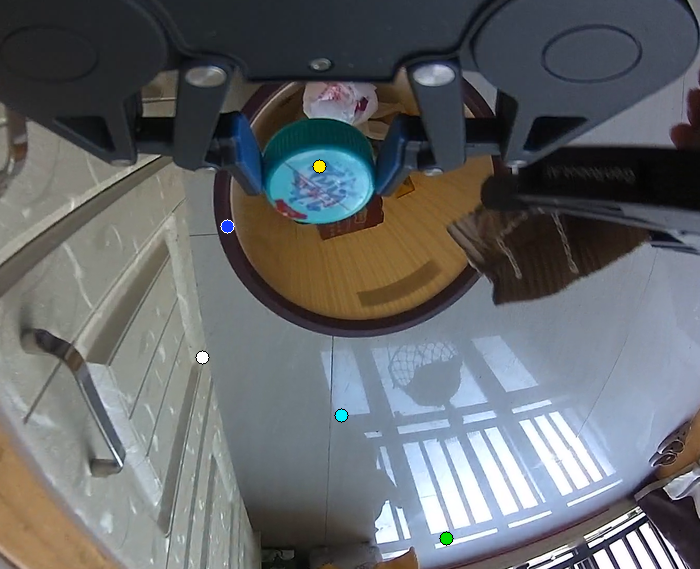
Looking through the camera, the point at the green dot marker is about 47.1 in away.
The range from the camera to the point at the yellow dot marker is 5.1 in.
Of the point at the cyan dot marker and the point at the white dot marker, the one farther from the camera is the point at the cyan dot marker.
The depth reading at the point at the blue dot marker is 11.2 in.
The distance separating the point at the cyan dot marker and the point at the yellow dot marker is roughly 27.8 in.
